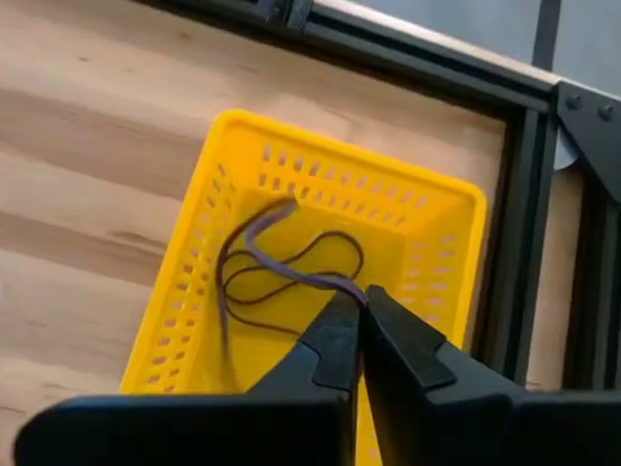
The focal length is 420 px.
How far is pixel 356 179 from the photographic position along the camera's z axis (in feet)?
0.59

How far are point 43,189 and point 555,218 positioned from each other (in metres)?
0.27

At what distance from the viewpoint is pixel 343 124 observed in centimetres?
22.8

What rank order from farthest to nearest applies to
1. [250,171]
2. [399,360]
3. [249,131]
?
[250,171] → [249,131] → [399,360]

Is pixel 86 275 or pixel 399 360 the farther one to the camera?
pixel 86 275

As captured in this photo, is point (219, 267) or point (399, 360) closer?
point (399, 360)

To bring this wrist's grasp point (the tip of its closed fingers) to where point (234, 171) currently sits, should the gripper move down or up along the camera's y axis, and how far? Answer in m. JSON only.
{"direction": "up", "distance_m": 0.046}

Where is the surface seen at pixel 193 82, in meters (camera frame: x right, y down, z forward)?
(-0.061, -0.079, 0.221)

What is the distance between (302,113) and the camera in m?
0.23

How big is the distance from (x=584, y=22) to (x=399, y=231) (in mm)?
1632

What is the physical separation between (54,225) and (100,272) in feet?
0.10

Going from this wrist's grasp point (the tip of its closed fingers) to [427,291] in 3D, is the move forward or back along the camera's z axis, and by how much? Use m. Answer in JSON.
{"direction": "forward", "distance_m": 0.080}

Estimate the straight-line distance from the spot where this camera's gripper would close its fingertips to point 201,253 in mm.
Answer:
89

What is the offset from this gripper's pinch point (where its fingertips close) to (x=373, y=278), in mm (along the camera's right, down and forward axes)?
(18, 5, 106)

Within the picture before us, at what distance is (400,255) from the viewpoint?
0.22 meters

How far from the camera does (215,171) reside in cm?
16.4

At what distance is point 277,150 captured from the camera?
0.17m

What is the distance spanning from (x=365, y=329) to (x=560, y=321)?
0.635 ft

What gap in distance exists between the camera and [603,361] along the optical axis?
0.21 meters

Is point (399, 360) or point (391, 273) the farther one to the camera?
point (391, 273)

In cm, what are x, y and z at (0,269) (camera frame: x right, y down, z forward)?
(-14.0, 1.7, 19.3)

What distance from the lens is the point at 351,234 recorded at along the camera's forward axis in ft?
0.71

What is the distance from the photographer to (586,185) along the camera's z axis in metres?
0.24

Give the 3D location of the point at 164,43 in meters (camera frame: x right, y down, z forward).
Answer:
(-0.076, -0.099, 0.222)

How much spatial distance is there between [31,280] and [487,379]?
0.669ft

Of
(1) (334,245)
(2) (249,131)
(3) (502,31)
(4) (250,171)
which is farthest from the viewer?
(3) (502,31)

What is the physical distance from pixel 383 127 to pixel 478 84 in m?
0.06
